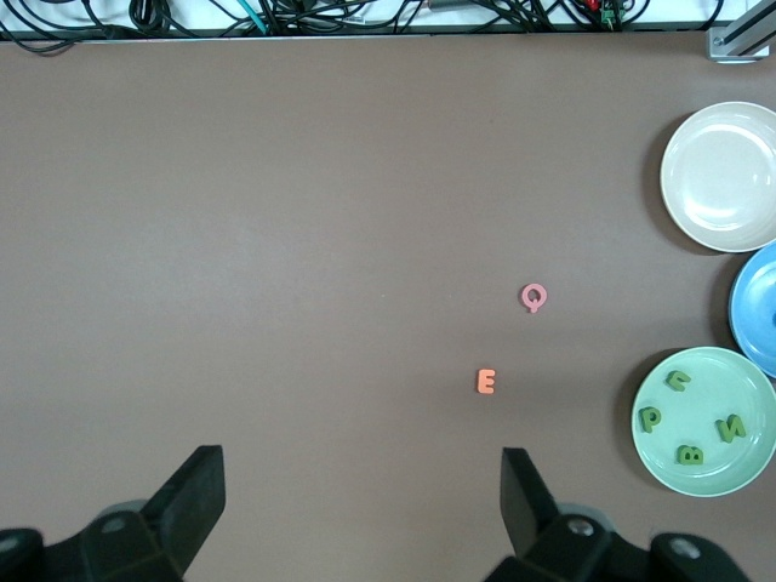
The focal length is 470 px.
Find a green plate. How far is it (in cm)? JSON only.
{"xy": [705, 406], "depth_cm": 63.6}
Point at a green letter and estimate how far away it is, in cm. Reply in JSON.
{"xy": [650, 415], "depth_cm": 63.0}
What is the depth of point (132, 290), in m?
0.626
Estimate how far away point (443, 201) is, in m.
0.633
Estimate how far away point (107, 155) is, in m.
0.625
